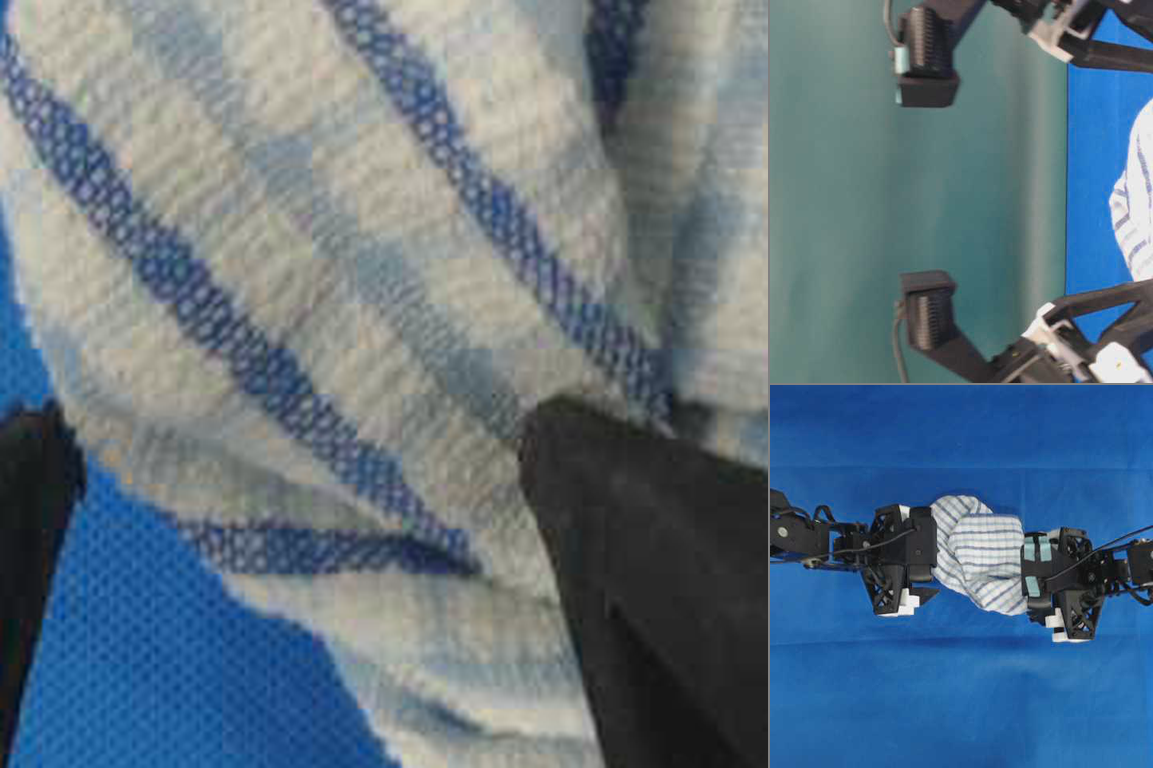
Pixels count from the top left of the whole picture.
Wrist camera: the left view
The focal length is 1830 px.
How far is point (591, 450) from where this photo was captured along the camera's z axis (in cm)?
13.8

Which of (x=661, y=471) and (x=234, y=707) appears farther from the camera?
(x=234, y=707)

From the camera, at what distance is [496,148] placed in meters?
0.144

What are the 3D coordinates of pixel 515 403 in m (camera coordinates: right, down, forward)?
(0.011, 0.002, 0.154)

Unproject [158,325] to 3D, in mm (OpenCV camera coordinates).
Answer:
(-18, -5, 146)

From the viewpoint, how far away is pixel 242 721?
0.637 ft

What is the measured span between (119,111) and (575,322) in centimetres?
4.1

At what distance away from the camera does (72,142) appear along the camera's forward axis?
14.2cm

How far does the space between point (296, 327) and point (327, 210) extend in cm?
1.0

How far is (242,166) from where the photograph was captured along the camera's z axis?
145 millimetres

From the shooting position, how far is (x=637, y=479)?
128 millimetres

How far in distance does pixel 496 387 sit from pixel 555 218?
0.62 inches

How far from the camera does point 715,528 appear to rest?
0.117 meters

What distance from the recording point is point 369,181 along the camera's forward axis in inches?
5.76

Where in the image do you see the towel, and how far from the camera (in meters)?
[538, 43], 0.141 meters

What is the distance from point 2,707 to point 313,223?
0.045 metres
